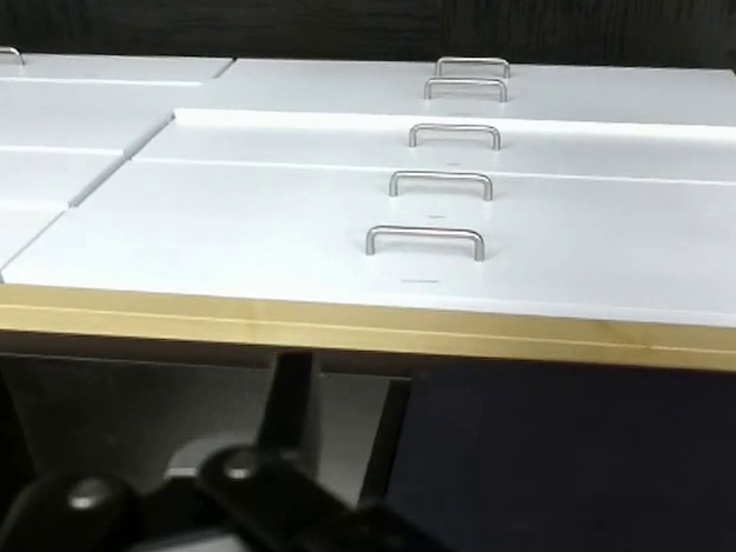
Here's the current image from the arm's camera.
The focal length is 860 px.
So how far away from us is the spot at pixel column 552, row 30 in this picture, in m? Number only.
1.399
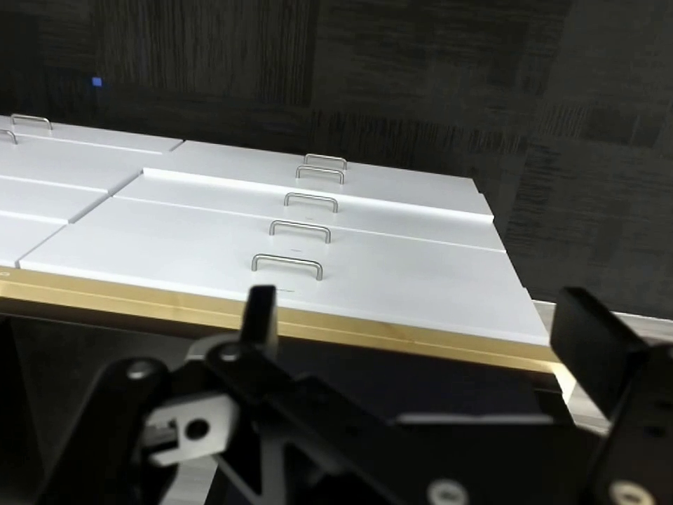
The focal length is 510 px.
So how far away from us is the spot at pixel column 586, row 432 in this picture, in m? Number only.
0.095
